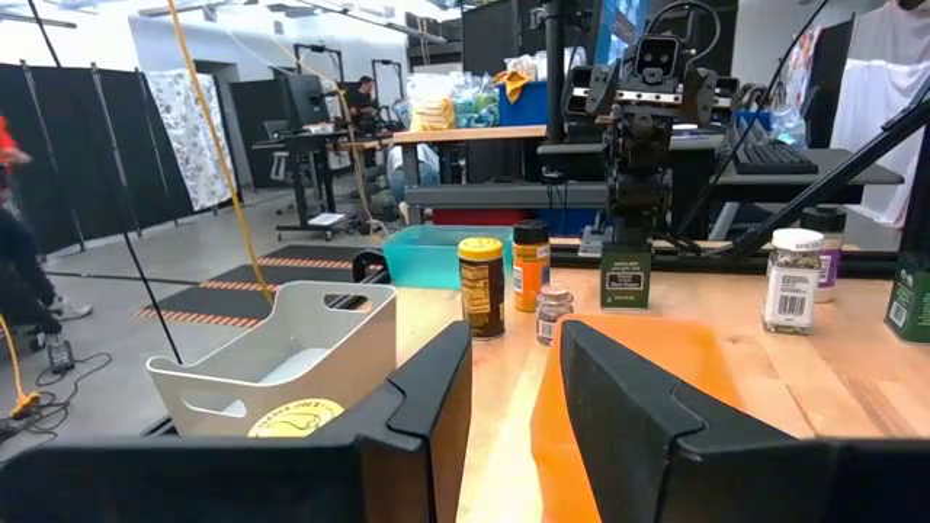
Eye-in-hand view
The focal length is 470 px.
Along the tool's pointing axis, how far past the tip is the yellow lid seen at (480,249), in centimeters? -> Roughly 38.8 centimeters.
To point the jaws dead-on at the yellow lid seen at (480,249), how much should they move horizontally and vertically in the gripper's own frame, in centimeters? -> Right 0.1 centimeters, down 10.1 centimeters.
